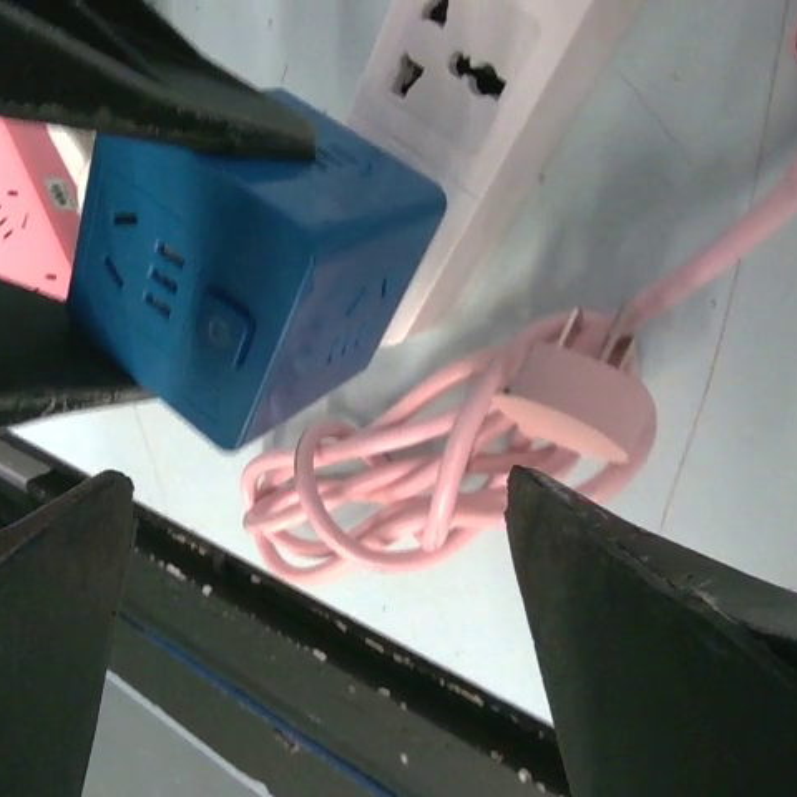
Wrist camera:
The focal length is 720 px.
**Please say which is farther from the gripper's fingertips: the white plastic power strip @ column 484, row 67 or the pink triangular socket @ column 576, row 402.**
The white plastic power strip

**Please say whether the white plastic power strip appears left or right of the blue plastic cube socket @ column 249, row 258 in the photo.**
Right

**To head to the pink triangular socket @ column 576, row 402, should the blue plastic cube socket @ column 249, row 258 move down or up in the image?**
Down

